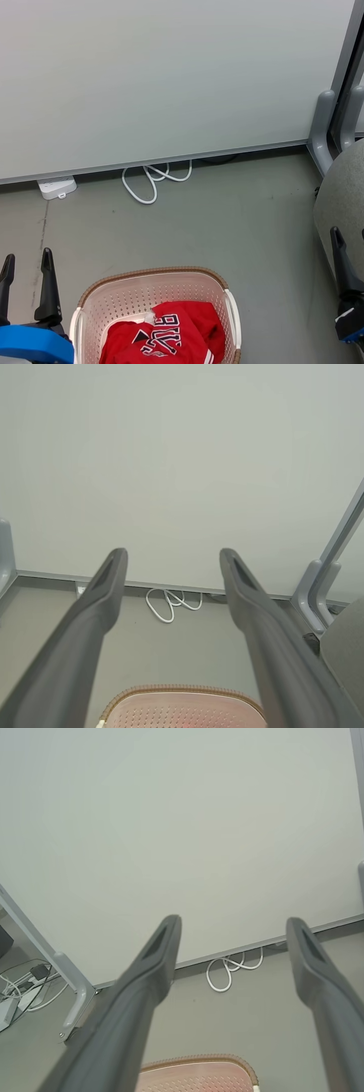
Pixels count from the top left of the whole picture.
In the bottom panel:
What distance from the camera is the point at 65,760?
2.046ft

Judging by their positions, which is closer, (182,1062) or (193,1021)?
(182,1062)

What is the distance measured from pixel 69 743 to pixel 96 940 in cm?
52.8

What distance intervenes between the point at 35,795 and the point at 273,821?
553 mm

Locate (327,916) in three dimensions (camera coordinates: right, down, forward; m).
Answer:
(0.405, 0.018, 0.693)

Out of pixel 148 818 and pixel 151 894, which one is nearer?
pixel 148 818

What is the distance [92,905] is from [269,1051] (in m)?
0.606

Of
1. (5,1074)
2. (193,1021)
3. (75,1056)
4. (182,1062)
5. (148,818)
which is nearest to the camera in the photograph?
(75,1056)

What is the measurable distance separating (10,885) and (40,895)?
0.270 feet

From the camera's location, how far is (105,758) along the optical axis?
1.984ft

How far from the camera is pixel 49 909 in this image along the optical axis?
33.64 inches

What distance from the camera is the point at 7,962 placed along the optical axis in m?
1.815

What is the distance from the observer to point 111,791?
2.096 feet

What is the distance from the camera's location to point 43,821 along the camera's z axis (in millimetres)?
712

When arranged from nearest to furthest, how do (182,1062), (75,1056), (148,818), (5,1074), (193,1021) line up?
(75,1056), (182,1062), (148,818), (193,1021), (5,1074)

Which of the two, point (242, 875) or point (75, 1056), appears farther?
point (242, 875)

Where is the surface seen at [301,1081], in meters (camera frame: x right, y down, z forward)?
(0.232, 0.341, 0.486)

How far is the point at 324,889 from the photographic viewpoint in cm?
65.5

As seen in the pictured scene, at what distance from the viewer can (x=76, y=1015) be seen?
35.86 inches

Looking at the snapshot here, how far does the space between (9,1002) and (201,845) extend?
1.165 metres

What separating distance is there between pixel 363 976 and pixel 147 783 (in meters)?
0.696

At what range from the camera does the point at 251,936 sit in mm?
776

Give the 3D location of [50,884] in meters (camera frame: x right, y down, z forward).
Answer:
(-0.351, -0.068, 0.807)
